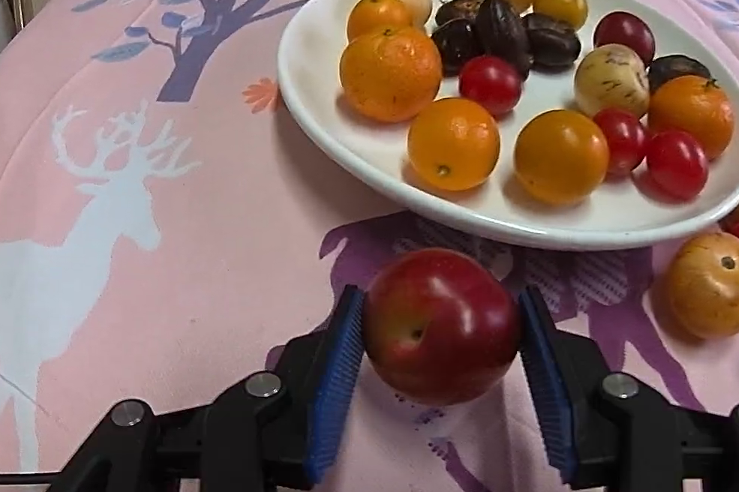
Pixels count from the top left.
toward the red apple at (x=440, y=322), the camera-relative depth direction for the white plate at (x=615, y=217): closer
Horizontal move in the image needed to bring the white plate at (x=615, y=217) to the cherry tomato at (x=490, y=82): left.
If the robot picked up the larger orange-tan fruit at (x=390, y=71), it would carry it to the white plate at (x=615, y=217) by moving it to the right in the frame.
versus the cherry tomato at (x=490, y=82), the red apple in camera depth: closer
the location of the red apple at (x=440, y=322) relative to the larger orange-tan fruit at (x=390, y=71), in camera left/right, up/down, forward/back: 0.021 m to the right, 0.079 m down and 0.092 m back
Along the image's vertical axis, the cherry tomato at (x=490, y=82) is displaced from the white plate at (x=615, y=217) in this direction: up.
